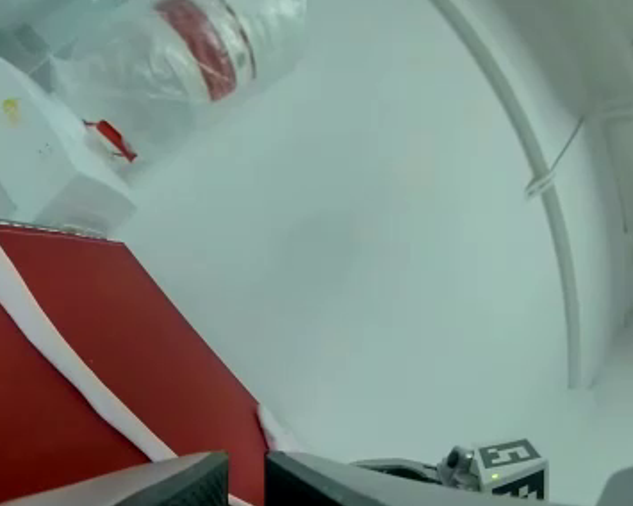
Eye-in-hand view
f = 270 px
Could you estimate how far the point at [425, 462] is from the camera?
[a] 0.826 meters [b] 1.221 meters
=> [a]
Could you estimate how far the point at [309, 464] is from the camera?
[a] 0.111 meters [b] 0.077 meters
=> [b]
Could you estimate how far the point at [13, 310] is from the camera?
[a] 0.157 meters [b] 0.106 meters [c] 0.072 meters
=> [b]
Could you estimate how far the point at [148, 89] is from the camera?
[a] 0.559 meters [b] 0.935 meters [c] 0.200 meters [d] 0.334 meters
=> [d]
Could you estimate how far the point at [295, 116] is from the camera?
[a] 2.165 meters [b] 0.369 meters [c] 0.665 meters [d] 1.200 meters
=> [c]
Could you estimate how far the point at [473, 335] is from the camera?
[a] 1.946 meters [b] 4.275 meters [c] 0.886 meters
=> [c]
